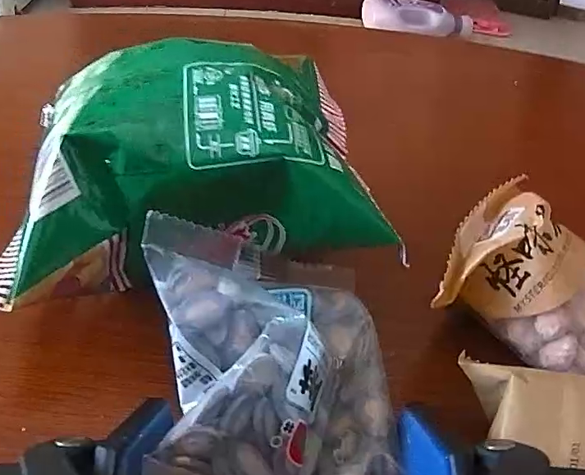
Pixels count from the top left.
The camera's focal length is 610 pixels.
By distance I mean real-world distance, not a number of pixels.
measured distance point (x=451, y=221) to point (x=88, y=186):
15.4 centimeters
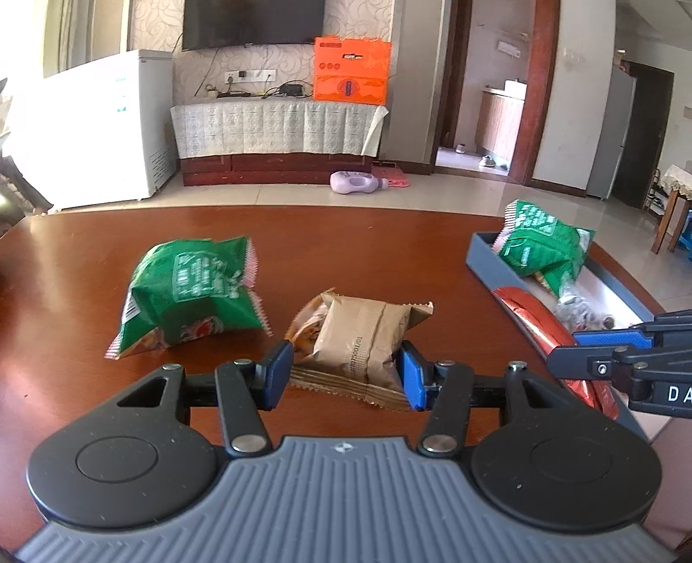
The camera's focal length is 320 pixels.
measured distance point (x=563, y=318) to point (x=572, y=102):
306.7 centimeters
